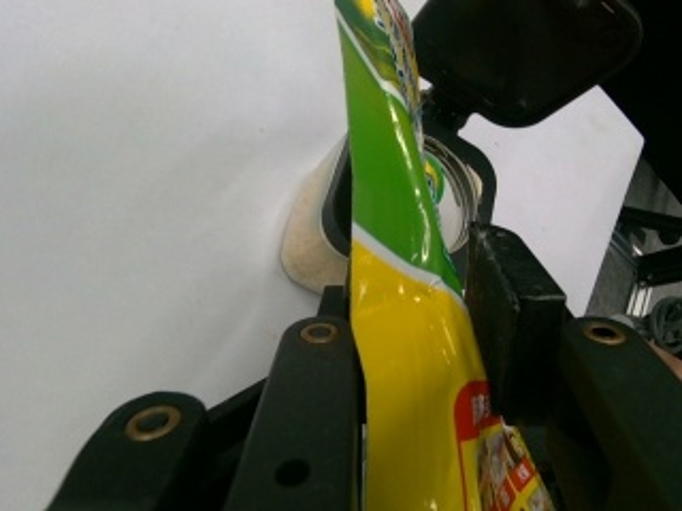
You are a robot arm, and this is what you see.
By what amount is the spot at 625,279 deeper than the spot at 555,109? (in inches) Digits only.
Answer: 46.5
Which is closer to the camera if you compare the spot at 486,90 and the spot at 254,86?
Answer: spot at 486,90
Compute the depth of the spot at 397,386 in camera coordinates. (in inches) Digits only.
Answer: 3.0
